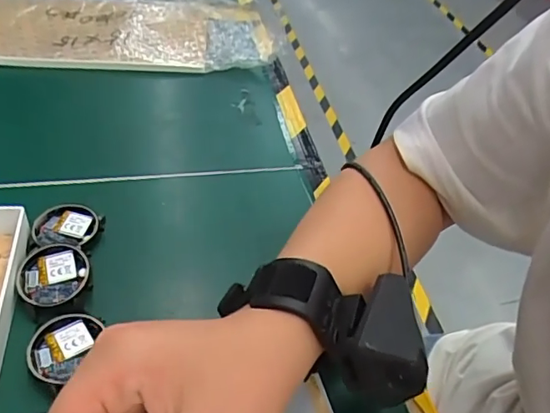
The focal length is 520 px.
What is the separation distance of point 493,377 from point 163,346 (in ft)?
1.009

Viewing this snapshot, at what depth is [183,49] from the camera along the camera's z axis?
570 mm

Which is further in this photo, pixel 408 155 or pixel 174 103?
pixel 174 103

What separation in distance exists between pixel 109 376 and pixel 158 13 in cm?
54.6

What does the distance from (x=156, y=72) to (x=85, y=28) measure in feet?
0.395

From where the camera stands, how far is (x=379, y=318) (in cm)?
24.7

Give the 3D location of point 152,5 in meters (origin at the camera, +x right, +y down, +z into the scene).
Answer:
(-0.154, -0.251, 0.639)

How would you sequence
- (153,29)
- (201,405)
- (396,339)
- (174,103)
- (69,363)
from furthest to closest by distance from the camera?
(153,29), (174,103), (69,363), (396,339), (201,405)

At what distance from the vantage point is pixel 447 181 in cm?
33.6

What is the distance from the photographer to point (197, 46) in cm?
57.3

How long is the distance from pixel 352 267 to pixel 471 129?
0.110 metres

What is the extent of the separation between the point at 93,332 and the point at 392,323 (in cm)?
17.4

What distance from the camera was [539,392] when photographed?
0.329m

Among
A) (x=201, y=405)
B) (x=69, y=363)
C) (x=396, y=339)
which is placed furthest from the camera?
(x=69, y=363)

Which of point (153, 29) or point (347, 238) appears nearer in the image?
point (347, 238)

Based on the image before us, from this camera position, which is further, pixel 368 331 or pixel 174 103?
pixel 174 103

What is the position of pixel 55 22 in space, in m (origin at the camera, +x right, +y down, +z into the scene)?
(-0.258, -0.215, 0.594)

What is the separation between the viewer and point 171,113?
19.14 inches

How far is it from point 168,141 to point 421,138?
0.748 feet

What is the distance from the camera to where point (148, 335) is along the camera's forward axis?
0.657 ft

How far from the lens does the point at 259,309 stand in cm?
24.1

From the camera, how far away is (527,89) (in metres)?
0.281

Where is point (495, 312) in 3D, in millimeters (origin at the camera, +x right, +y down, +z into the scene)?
(533, 256, 1273)
